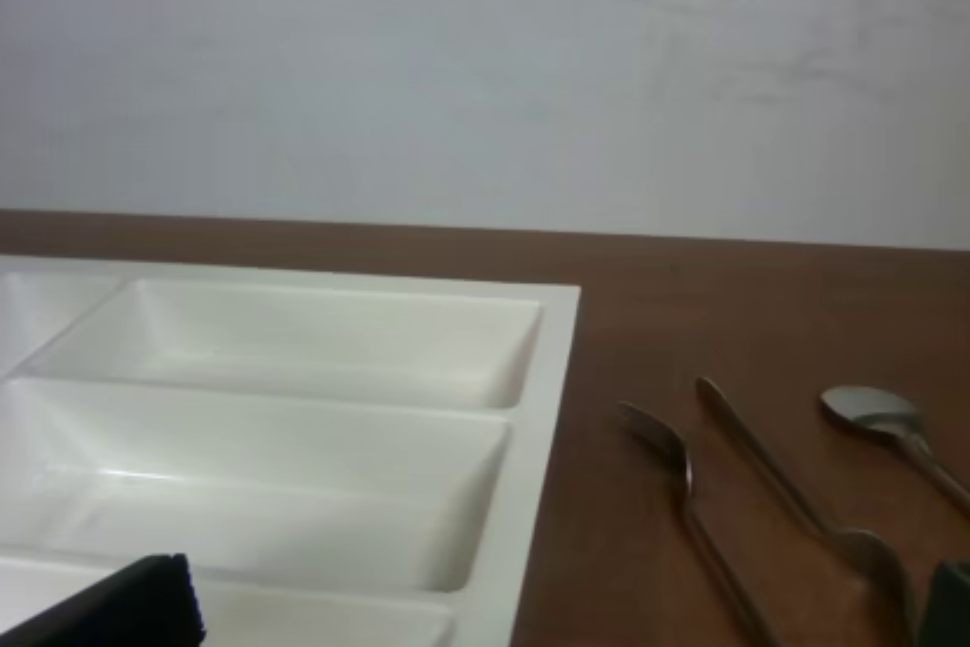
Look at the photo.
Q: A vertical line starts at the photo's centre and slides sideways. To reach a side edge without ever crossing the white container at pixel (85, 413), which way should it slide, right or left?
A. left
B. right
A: B
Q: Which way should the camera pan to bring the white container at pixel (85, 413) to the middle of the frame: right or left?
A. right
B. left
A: B
